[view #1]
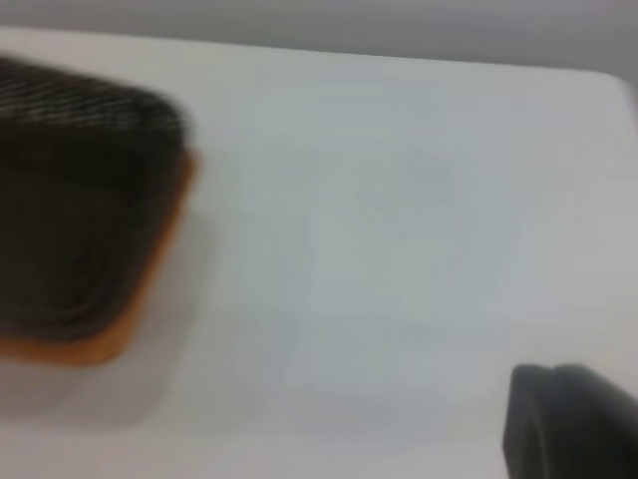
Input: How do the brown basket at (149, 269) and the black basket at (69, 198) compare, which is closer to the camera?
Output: the brown basket
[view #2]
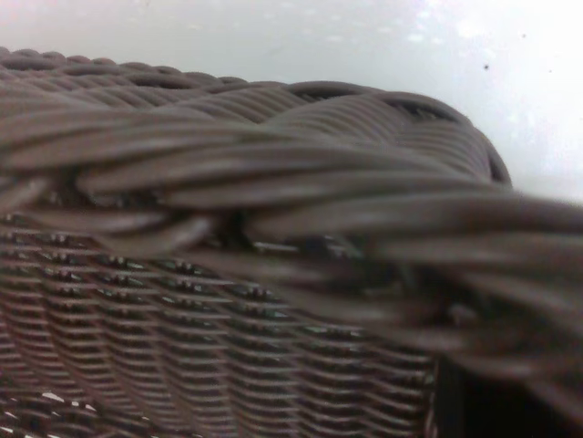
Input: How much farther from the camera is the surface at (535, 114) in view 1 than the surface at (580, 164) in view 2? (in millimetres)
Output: 469mm
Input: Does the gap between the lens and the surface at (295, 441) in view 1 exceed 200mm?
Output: yes
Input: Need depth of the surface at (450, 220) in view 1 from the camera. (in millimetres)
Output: roughly 533mm
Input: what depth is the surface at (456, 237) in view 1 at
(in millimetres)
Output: roughly 521mm
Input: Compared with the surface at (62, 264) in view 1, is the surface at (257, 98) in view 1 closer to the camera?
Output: no
